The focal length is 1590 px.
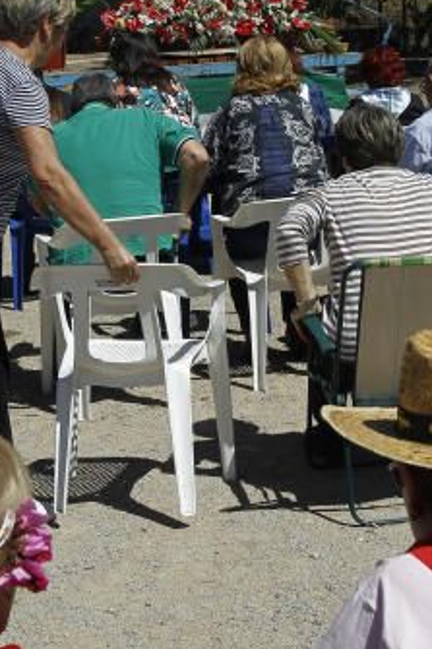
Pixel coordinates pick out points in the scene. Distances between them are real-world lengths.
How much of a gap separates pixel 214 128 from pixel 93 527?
2.50 metres

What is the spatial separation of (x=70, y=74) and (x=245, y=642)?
31.1 ft

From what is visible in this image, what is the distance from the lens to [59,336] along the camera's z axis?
21.1 ft

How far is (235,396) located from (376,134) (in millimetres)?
1694

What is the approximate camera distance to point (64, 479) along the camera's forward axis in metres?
5.39

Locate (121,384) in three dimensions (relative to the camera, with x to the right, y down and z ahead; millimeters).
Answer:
(-328, 208, 5489)

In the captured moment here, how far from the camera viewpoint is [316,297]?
5.74 m

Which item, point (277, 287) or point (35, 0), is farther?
point (277, 287)

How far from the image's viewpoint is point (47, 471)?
5.90m

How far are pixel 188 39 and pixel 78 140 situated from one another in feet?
15.1

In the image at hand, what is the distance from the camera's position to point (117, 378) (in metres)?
5.47

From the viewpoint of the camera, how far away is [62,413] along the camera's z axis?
17.7 ft

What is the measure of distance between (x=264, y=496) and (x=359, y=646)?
11.7ft

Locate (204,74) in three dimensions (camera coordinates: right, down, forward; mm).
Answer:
(-82, -1743, 11312)

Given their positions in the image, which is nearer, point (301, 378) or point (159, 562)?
point (159, 562)

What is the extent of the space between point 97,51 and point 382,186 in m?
13.3

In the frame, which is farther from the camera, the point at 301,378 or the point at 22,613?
the point at 301,378

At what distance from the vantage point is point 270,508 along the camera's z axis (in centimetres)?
537

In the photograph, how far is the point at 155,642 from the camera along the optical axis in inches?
170

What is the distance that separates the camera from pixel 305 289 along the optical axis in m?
5.58

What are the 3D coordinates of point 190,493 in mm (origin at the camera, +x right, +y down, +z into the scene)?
(-84, 563, 5287)
